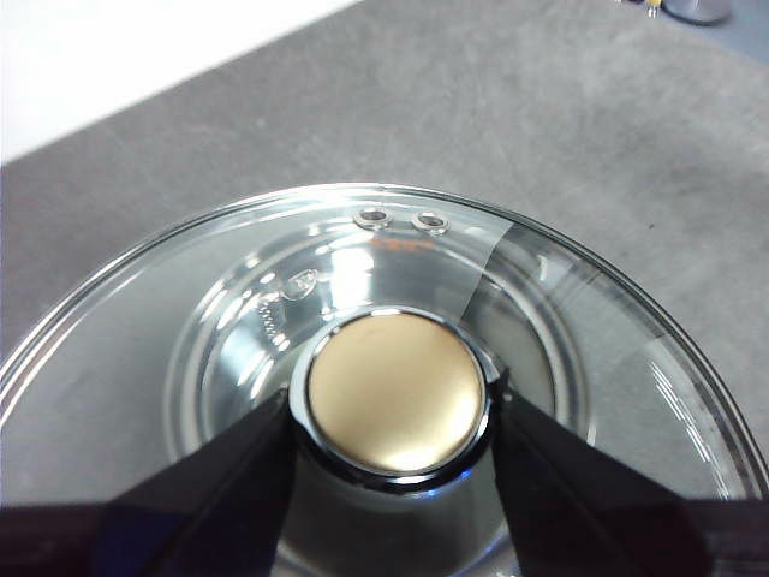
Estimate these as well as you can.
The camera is 417 mm above the counter.
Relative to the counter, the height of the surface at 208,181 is 0 mm.
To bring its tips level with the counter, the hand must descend 292 mm.
